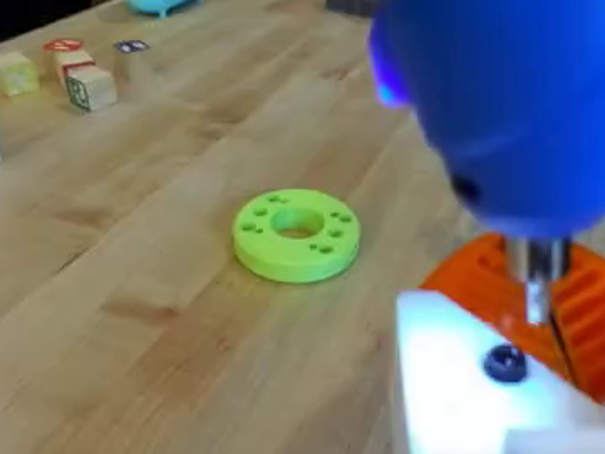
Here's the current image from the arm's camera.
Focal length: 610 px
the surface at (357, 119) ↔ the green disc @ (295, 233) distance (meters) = 0.196
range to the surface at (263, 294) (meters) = 0.402
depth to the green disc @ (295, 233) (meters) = 0.449
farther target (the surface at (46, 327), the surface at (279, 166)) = surface at (279, 166)
